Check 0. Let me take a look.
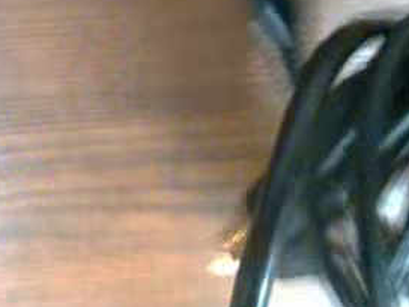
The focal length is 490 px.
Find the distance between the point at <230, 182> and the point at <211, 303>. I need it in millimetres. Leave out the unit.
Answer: 56
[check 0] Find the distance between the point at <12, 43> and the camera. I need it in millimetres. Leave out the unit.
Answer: 136
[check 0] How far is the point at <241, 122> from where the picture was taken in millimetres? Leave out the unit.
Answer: 152
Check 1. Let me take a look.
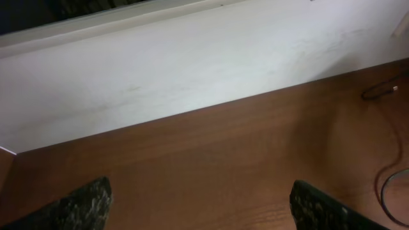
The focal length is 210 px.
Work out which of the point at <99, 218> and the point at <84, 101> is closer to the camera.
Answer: point at <99, 218>
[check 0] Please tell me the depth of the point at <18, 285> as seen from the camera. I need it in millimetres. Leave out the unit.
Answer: 176
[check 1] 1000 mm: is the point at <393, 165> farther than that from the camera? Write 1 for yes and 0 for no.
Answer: 0
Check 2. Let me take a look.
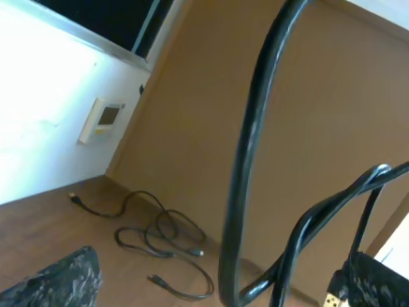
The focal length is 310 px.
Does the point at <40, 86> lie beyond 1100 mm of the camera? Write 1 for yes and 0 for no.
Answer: 0
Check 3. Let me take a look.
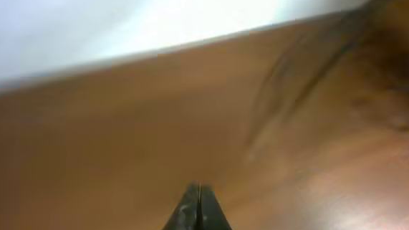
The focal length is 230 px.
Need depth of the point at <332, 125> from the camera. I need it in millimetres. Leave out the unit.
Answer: 647
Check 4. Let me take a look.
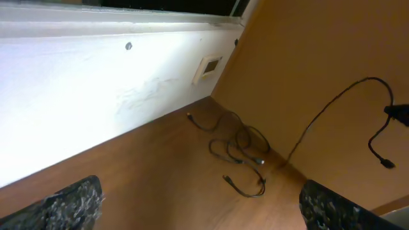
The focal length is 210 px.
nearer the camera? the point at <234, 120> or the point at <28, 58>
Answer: point at <28, 58>
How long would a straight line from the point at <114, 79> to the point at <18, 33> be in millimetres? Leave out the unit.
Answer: 212
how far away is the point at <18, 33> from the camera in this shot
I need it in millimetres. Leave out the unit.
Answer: 307
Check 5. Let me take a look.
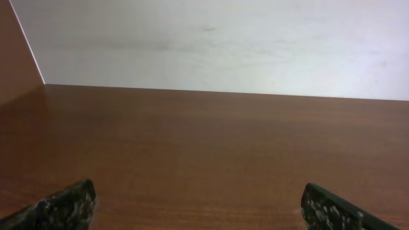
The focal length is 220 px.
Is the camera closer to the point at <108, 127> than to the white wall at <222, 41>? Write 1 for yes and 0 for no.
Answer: 1
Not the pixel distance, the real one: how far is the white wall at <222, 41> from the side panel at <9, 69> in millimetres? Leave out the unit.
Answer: 578
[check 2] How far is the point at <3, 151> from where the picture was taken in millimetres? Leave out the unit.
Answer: 587
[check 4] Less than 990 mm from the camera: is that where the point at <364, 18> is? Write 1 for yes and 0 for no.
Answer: 1
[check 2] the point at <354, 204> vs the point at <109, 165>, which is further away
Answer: point at <109, 165>
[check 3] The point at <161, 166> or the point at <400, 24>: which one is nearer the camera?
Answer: point at <161, 166>
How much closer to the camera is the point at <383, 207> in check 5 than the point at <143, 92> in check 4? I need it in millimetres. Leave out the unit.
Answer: 345
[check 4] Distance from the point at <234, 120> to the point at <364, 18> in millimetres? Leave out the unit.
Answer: 619
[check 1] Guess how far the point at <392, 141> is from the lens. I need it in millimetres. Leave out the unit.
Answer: 621
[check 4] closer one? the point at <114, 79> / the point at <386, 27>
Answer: point at <114, 79>
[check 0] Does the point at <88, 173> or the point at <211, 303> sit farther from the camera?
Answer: point at <211, 303>
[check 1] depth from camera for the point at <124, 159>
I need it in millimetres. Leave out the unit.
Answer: 697
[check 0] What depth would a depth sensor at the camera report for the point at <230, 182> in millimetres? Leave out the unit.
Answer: 162
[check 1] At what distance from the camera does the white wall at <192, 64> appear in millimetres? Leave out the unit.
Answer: 615
